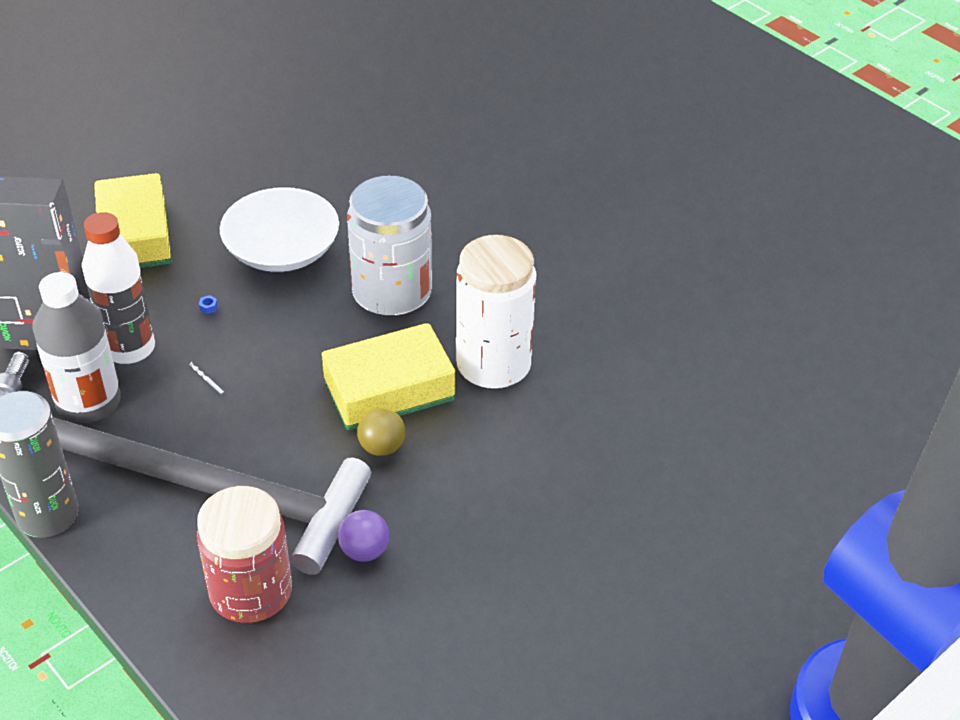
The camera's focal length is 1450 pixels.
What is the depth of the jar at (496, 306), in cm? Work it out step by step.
Physical span: about 14.6 cm
Endpoints: (496, 235), (496, 387)
Apparent span = 387 - 235 = 152 px
Depth = focal length * physical span / apparent span = 1450 * 14.6 / 152 = 139.3 cm
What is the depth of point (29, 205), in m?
1.260
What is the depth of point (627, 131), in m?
1.646
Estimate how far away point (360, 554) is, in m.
1.201
